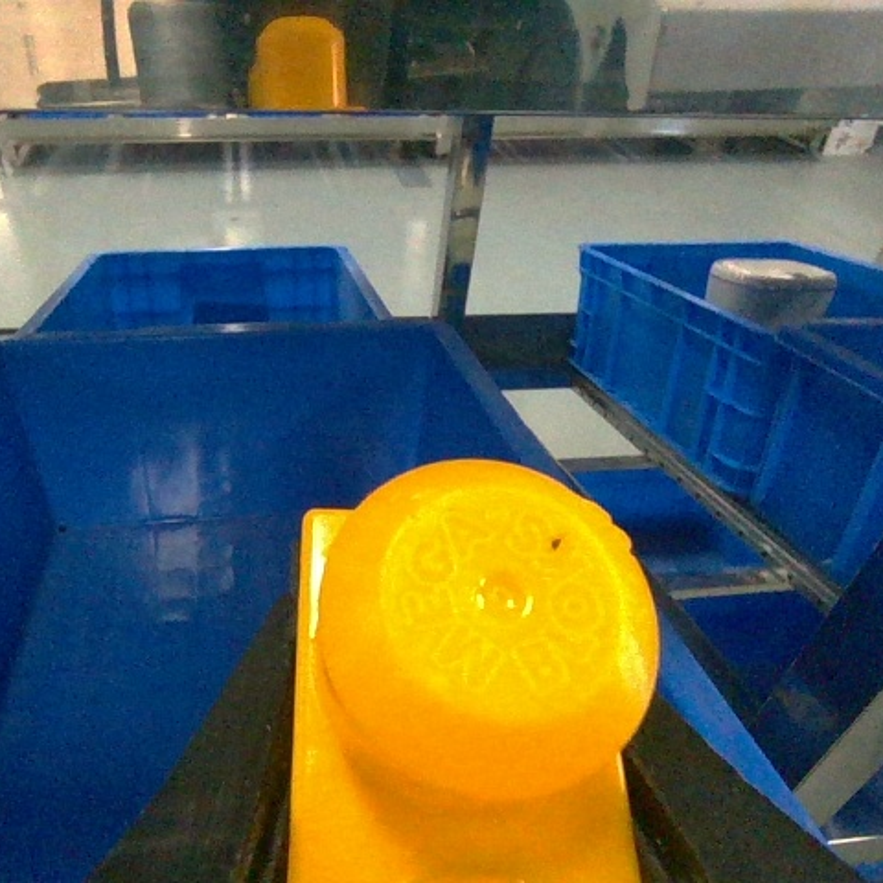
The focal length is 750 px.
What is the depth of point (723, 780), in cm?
6.7
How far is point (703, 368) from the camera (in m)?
0.73
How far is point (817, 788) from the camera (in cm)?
37.1
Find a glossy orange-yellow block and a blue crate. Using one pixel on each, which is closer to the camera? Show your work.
Glossy orange-yellow block: pixel (475, 676), depth ≈ 6.1 cm
Blue crate: pixel (124, 289), depth ≈ 95.2 cm
Depths: 6.1 < 95.2
Closer to the camera: glossy orange-yellow block
